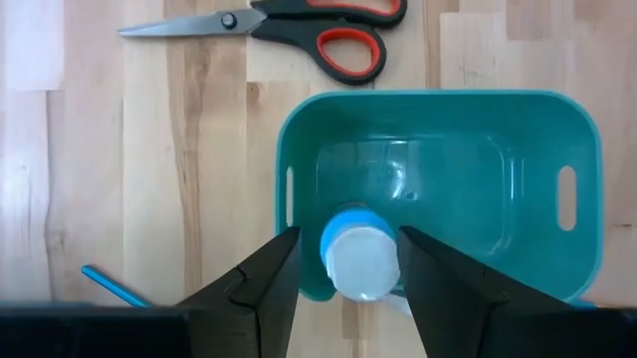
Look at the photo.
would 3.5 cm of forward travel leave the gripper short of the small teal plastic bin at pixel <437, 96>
Yes.
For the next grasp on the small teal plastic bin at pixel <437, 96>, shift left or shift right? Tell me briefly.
Looks like right.
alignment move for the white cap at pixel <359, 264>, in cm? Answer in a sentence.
You'd go 0.3 cm right and 1.0 cm down.
